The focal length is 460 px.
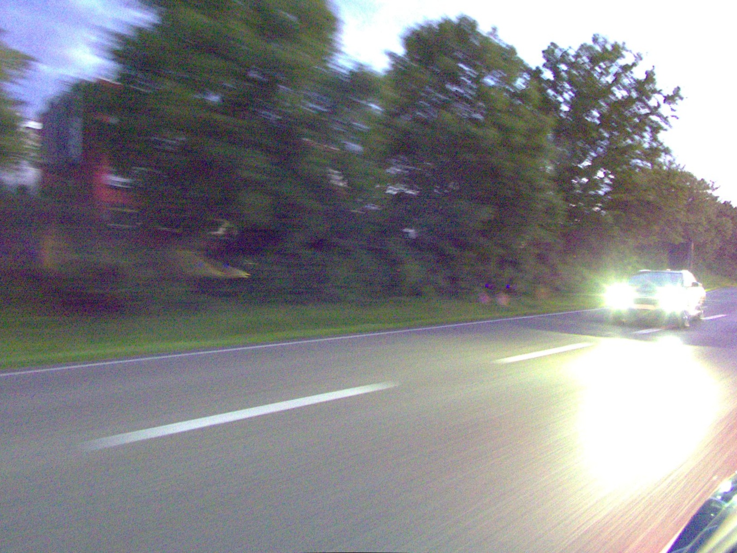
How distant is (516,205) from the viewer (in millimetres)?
20039

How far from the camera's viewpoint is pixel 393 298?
56.4 feet

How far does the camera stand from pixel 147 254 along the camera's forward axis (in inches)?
487

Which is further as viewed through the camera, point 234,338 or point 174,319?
point 174,319

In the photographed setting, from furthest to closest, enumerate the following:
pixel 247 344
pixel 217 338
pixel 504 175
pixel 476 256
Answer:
pixel 476 256 → pixel 504 175 → pixel 217 338 → pixel 247 344

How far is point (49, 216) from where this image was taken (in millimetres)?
11271

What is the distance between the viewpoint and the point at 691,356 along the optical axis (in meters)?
8.25

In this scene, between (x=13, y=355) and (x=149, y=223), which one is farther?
(x=149, y=223)

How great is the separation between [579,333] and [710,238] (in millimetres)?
54862

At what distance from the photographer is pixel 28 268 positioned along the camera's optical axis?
10391 millimetres

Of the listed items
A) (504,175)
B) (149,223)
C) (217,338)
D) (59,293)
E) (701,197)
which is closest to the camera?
(217,338)

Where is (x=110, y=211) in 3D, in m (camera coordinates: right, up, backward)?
(-7.35, 1.77, -12.79)

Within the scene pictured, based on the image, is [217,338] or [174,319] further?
[174,319]

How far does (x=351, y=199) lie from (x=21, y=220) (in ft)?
32.3

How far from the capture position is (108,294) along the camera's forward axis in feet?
37.3

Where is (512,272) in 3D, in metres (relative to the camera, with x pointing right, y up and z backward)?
(7.68, 0.22, -24.66)

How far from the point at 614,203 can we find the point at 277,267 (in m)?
27.1

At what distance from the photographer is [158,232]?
14211 mm

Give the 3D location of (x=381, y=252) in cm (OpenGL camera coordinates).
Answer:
(50, 91, -1835)

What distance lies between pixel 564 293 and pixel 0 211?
83.6 ft

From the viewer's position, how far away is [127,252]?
12.2 m

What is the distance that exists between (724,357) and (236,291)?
11755 millimetres

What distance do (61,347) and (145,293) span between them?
3.61 m
